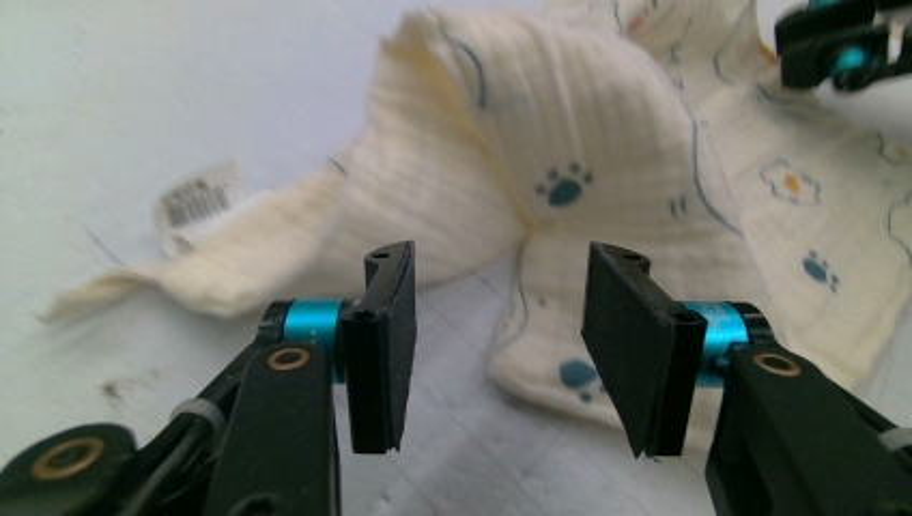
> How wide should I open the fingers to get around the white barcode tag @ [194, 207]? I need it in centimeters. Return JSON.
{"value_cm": 3.1}
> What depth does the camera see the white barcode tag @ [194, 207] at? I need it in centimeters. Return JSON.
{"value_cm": 15.0}
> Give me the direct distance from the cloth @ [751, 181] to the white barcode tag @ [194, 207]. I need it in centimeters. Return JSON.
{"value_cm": 22.8}
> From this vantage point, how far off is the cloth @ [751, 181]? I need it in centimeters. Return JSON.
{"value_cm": 21.0}
